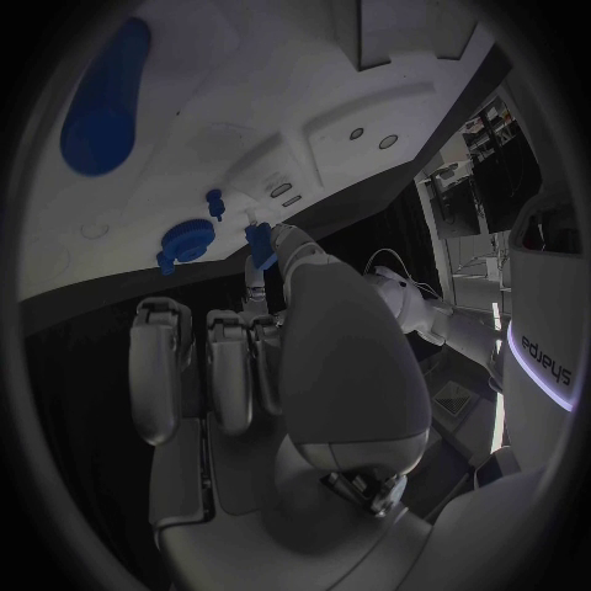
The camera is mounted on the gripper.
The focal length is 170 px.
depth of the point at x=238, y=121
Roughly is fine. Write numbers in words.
seven centimetres
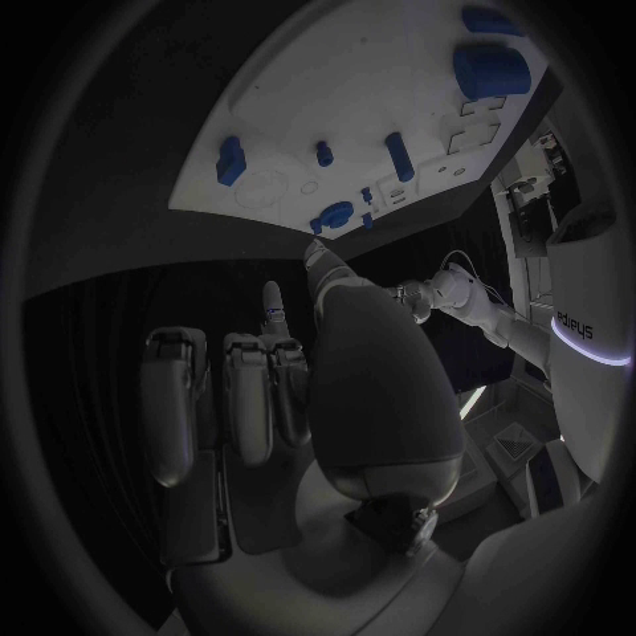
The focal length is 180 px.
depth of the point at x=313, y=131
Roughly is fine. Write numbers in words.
eleven centimetres
